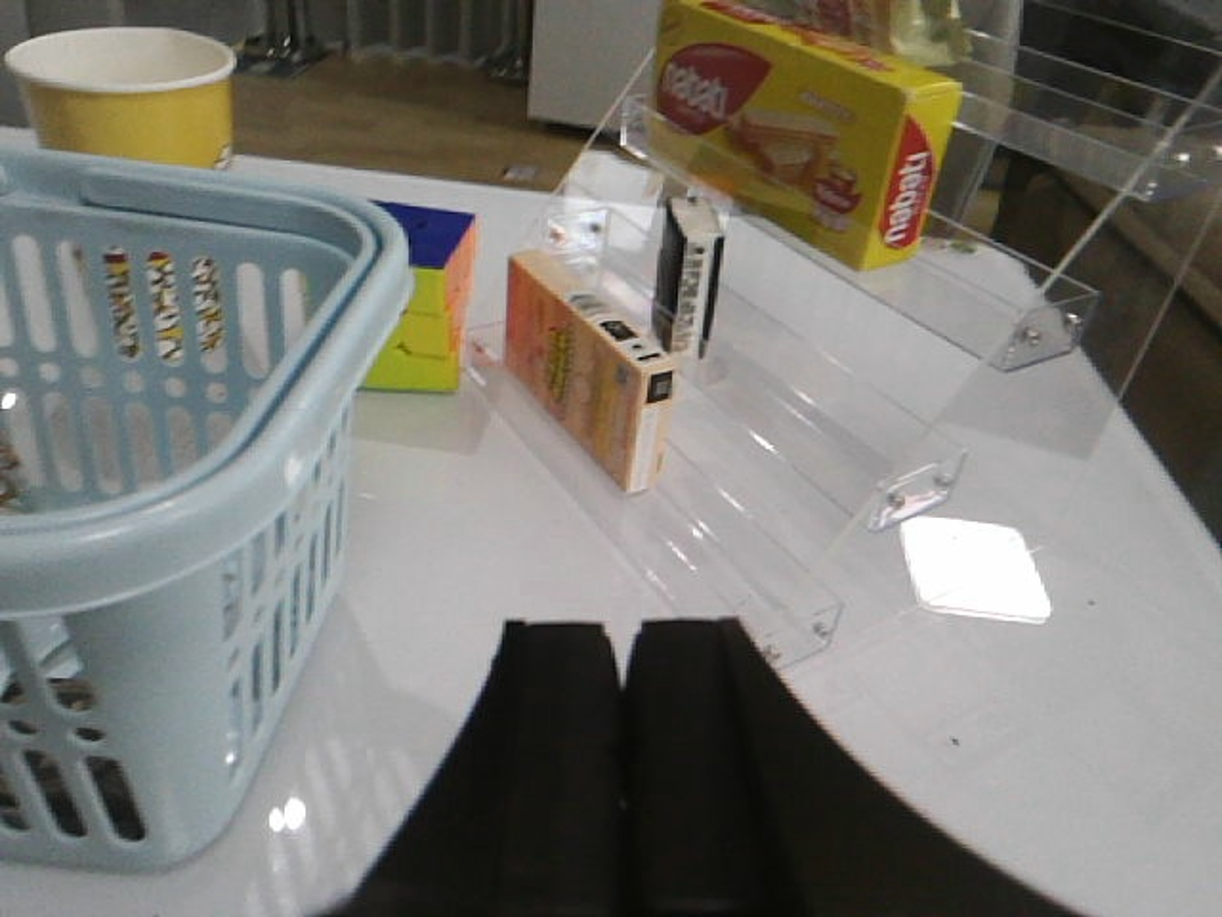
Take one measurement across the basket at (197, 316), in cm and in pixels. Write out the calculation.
Actual size: about 25.7 cm
Edges: (205, 172), (205, 845)
Size in the image = 845 - 172 = 673 px
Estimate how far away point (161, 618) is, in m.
0.255
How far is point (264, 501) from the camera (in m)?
0.244
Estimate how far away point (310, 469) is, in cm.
26.7
